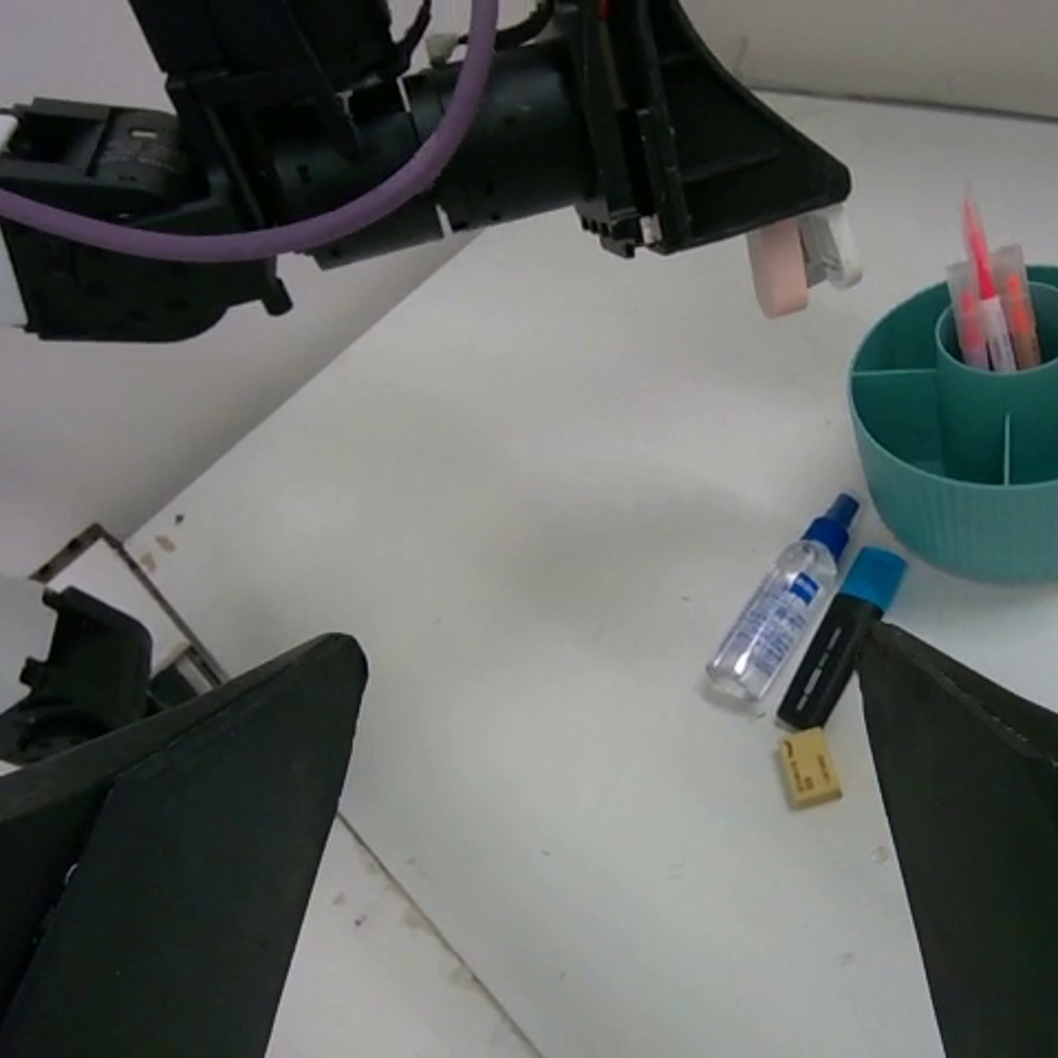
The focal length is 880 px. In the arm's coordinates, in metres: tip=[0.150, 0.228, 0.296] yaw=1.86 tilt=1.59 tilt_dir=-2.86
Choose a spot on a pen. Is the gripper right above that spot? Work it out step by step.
Pen: pixel (867, 594)
Going straight down, the gripper lands at: (849, 1017)
Gap right in the image: about 0.043 m
Gap up in the image: about 0.187 m
Image right, in the arm's axes = (cos(yaw), sin(yaw)) = (cos(1.86), sin(1.86)) = (-0.285, 0.958)
Image up, in the arm's axes = (-sin(yaw), cos(yaw)) = (-0.958, -0.285)
Move = gap right * image right + gap up * image up = 0.043 * (-0.285, 0.958) + 0.187 * (-0.958, -0.285) = (-0.191, -0.012) m
New position = tip + move = (0.150, 0.228) + (-0.191, -0.012) = (-0.041, 0.216) m
Distance to move = sqrt((-0.191)^2 + (-0.012)^2) = 0.191 m
Lined up (within 0.02 m)? 0.191 >= 0.02, so no
